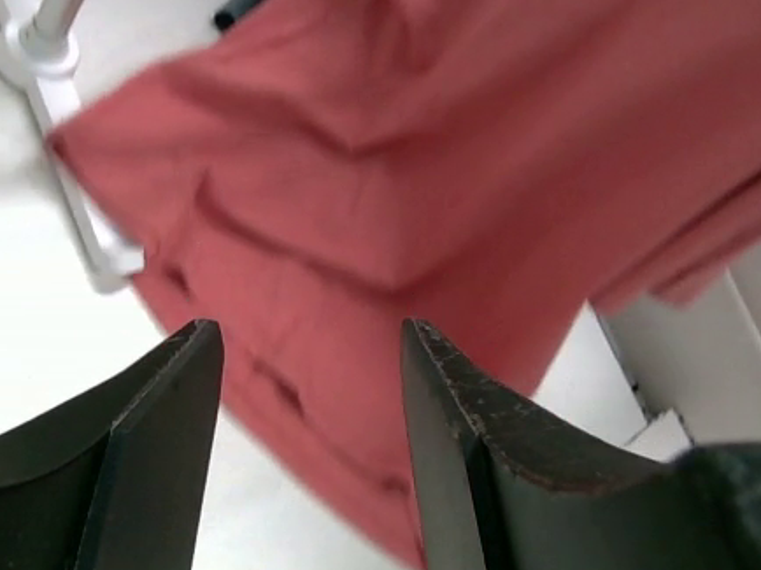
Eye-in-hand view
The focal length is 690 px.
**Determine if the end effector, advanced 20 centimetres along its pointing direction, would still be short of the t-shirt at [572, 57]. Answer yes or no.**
yes

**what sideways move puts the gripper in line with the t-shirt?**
right 18.3 centimetres

